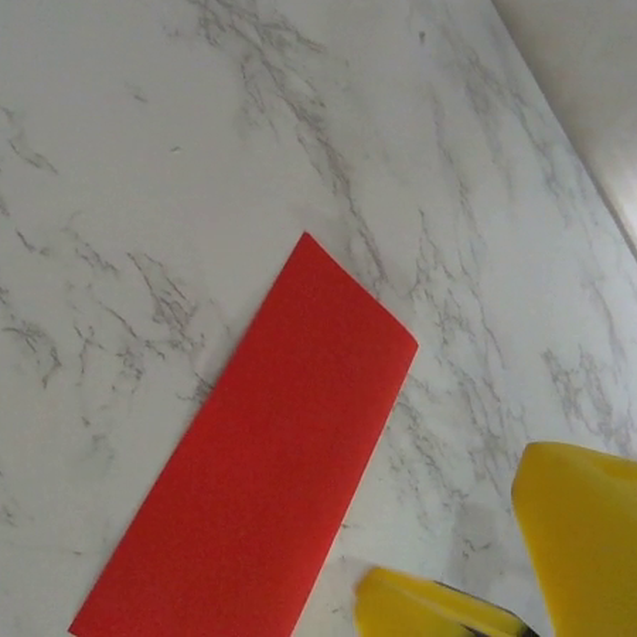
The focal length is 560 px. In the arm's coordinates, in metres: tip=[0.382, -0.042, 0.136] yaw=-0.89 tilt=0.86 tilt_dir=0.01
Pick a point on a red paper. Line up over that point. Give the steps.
Red paper: at (218, 558)
Spot straight below the gripper: (38, 411)
Offset right in the image ≈ 0.077 m
Offset up in the image ≈ -0.064 m
Image right, in the arm's axes = (cos(yaw), sin(yaw)) = (cos(-0.89), sin(-0.89)) = (0.629, -0.777)
Image up, in the arm's axes = (-sin(yaw), cos(yaw)) = (0.777, 0.629)
Move = offset right × image right + offset up × image up = 0.077 × (0.629, -0.777) + (-0.064) × (0.777, 0.629) = (-0.001, -0.100) m
New position = tip + move = (0.382, -0.042) + (-0.001, -0.100) = (0.381, -0.142) m
Length of the move = √((-0.001)² + (-0.100)²) = 0.100 m
Lined up before the move (within 0.02 m)? 0.100 ≥ 0.02, so no
